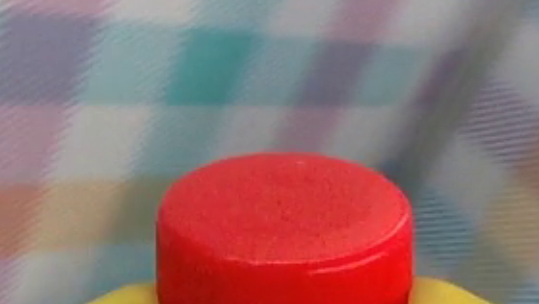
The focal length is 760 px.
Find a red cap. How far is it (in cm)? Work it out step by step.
Pixel: (282, 247)
Opposite edges: (156, 282), (410, 282)
Apparent span = 410 - 156 = 254 px
Actual span ≈ 2.8 cm
Distance from the camera = focal length × actual span / apparent span = 760 × 2.8 / 254 = 8.4 cm
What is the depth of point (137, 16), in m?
0.655
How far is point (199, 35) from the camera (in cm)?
70.8
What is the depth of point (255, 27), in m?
0.745
